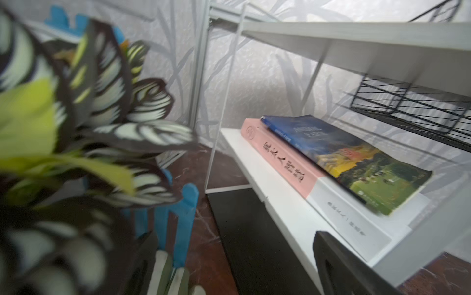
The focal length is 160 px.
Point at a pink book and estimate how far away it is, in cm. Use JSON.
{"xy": [285, 159], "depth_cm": 24.2}
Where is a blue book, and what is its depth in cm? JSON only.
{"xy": [385, 180], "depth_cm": 19.9}
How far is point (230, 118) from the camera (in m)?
0.574
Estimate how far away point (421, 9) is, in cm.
35.7
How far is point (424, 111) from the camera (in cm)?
41.1
